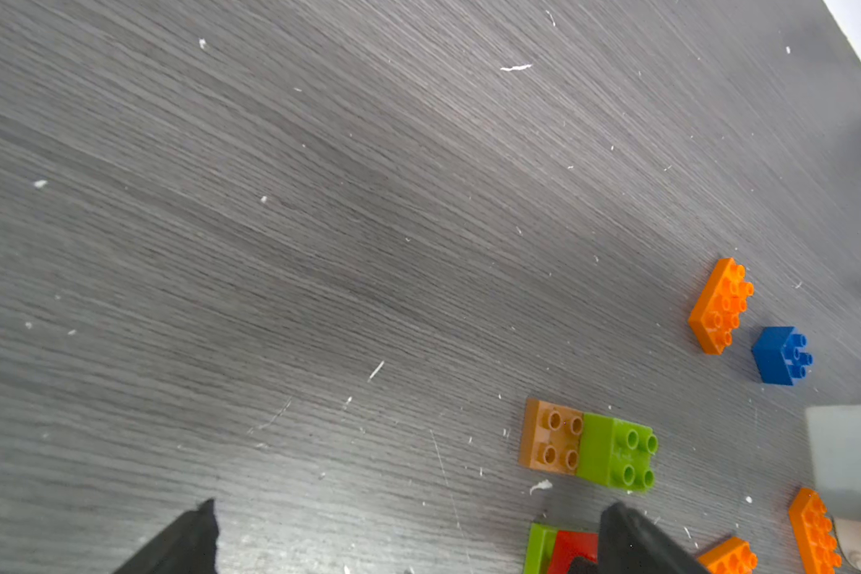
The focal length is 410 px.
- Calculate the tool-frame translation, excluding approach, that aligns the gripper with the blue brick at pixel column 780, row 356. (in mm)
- right 291 millimetres, then down 90 millimetres
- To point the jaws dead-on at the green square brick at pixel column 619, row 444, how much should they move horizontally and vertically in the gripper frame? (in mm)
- right 110 millimetres, then down 66 millimetres
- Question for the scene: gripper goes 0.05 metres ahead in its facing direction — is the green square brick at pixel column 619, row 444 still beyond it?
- yes
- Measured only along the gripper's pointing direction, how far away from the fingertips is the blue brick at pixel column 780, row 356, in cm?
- 20.1 centimetres
